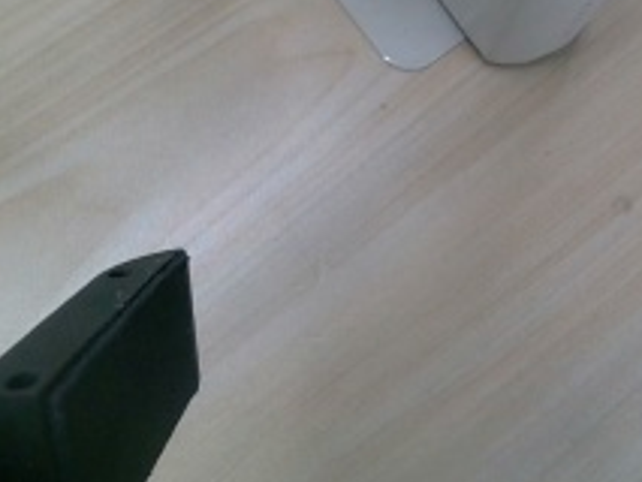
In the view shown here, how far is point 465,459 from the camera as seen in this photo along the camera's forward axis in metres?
0.180

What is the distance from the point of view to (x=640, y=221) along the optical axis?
189 mm

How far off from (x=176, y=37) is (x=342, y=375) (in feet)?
0.360

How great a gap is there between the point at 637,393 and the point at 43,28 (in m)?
0.203

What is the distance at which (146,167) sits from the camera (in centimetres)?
19.3

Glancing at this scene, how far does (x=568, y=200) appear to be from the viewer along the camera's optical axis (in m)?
0.190

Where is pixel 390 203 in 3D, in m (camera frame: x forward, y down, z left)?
(0.190, -0.011, -0.021)

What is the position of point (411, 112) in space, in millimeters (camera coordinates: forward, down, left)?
(194, -38, -27)

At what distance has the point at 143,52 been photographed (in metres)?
0.197

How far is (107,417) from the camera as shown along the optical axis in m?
0.075

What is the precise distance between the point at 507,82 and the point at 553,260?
0.056 m

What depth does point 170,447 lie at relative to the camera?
0.182 metres

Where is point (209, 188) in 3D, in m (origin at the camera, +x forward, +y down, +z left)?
(0.192, -0.015, 0.031)

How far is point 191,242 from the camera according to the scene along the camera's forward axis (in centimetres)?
19.0

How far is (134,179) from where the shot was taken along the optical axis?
0.193 m

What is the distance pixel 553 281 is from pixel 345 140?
7.4cm

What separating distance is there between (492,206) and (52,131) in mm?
128

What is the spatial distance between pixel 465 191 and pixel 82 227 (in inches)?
4.31
